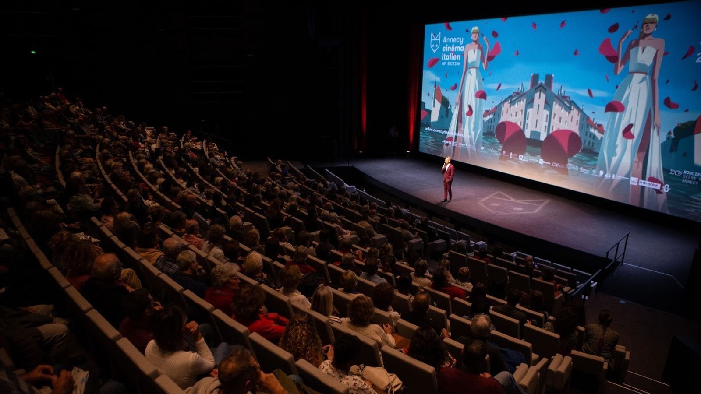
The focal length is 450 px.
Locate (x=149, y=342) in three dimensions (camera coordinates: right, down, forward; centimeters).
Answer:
(-103, 75, 232)

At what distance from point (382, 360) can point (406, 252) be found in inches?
137

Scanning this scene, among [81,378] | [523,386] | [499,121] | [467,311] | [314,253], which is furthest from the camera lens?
[499,121]

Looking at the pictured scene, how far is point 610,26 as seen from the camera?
30.4 feet

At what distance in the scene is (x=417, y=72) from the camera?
15344 mm

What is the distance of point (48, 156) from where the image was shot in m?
8.11

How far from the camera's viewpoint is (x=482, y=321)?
10.6 feet

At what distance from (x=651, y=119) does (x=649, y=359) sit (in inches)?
219

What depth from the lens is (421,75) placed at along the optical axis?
49.6 ft

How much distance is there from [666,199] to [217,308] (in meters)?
9.01

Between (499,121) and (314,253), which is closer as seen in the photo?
(314,253)

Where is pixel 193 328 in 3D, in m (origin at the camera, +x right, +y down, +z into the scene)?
(-0.88, 0.74, 2.53)

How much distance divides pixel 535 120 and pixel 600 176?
210cm

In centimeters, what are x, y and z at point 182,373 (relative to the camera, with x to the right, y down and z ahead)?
(-84, 88, 226)

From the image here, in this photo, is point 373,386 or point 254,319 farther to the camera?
point 254,319

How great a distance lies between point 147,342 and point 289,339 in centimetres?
78

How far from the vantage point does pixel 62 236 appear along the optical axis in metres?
3.33

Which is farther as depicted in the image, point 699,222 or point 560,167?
point 560,167

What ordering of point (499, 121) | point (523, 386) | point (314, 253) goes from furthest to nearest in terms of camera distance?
1. point (499, 121)
2. point (314, 253)
3. point (523, 386)

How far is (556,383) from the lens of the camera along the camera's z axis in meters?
3.19

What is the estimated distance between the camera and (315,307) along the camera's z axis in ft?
10.7

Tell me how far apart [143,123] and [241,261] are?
10407 millimetres

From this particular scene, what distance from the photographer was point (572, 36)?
1007 centimetres
